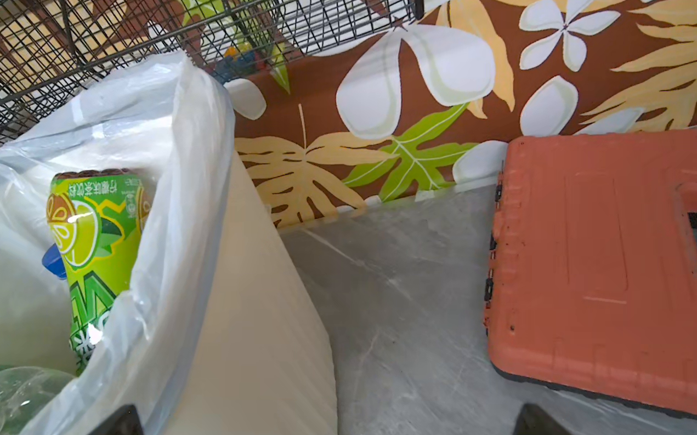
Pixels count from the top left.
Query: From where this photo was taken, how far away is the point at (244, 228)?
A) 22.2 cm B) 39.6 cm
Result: A
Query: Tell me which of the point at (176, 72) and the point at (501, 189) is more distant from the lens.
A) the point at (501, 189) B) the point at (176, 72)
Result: A
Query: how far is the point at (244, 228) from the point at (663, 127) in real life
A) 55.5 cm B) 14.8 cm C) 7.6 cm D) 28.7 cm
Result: A
